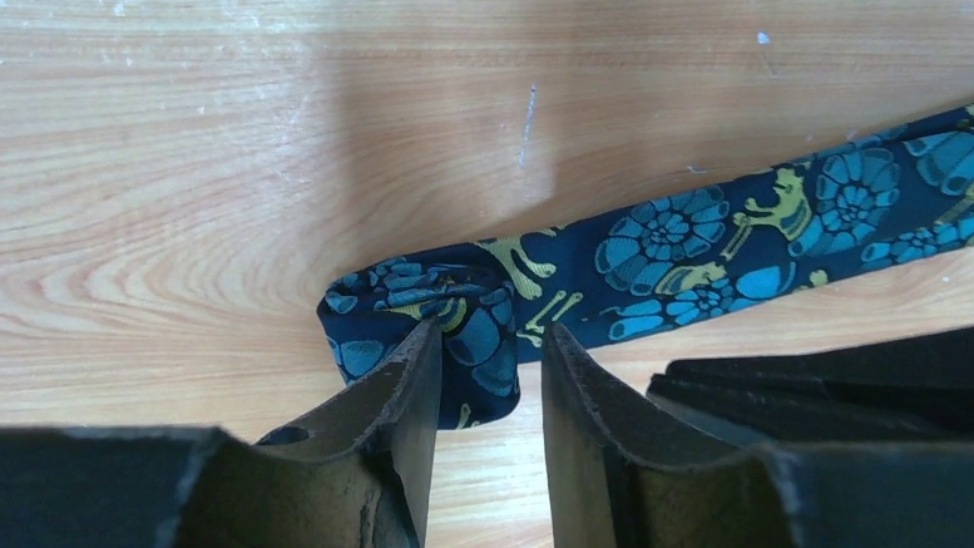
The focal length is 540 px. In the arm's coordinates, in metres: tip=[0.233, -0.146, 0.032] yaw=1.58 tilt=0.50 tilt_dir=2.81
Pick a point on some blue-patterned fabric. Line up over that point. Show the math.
Blue-patterned fabric: at (891, 200)
Spot straight below the gripper: (492, 331)
Offset right in the image ≈ 0.128 m
Offset up in the image ≈ 0.030 m
Image right, in the arm's axes = (cos(yaw), sin(yaw)) = (cos(1.58), sin(1.58)) = (-0.009, 1.000)
Image up, in the arm's axes = (-sin(yaw), cos(yaw)) = (-1.000, -0.009)
Move = offset right × image right + offset up × image up = 0.128 × (-0.009, 1.000) + 0.030 × (-1.000, -0.009) = (-0.031, 0.128) m
Goal = tip + move = (0.233, -0.146) + (-0.031, 0.128) = (0.202, -0.018) m
Length of the move = √((-0.031)² + 0.128²) = 0.132 m
Already lined up (within 0.02 m)? 0.132 ≥ 0.02, so no
